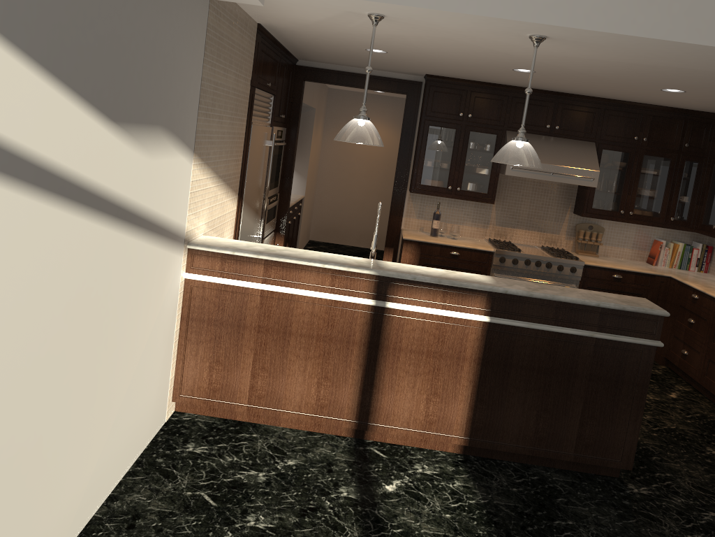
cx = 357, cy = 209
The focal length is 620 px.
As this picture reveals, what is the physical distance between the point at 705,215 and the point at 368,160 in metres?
5.35

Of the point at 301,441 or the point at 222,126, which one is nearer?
the point at 301,441

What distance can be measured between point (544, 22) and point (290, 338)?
2.31 metres

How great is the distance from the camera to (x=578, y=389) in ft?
12.1

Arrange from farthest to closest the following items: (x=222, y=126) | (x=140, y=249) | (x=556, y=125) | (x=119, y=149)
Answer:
1. (x=556, y=125)
2. (x=222, y=126)
3. (x=140, y=249)
4. (x=119, y=149)

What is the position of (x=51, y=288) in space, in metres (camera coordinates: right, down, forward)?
(-1.06, 0.27, 2.13)

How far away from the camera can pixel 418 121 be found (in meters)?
6.80

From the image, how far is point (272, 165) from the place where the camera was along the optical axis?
613 centimetres

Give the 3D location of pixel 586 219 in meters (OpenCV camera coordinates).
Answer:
(2.54, 0.11, 6.84)

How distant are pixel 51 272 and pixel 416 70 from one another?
4778mm

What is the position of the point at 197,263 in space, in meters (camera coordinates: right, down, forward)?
(-0.96, 0.32, 3.69)

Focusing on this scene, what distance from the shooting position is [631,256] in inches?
270

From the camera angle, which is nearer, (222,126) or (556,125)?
(222,126)

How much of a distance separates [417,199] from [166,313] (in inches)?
155

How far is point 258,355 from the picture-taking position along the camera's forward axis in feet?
12.3

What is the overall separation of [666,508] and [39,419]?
3.33 m

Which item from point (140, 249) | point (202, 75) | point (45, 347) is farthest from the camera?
point (202, 75)

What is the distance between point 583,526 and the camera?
3.23 metres

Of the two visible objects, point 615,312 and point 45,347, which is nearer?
point 45,347

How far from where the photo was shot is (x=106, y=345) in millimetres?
2673

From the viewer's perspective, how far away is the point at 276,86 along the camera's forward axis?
18.9 feet

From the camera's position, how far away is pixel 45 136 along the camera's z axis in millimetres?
1956

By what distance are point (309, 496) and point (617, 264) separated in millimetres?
4477
